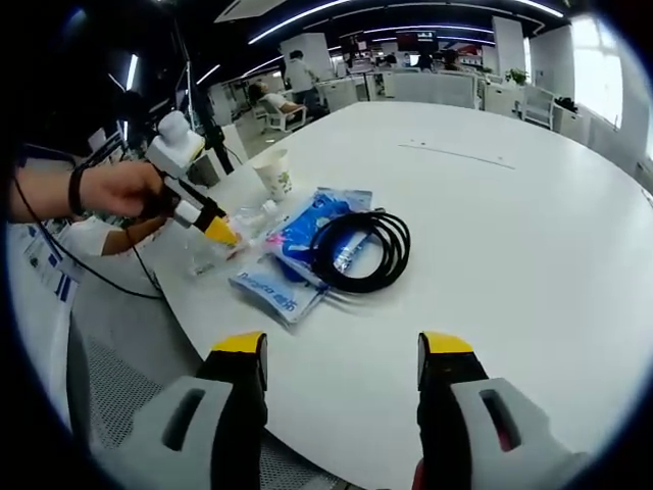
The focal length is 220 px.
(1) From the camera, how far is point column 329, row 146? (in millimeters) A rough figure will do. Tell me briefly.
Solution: That's 554 millimetres.
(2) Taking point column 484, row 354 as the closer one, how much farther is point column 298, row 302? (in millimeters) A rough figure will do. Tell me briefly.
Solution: 79 millimetres.
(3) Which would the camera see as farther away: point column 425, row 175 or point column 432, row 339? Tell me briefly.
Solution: Point column 425, row 175.
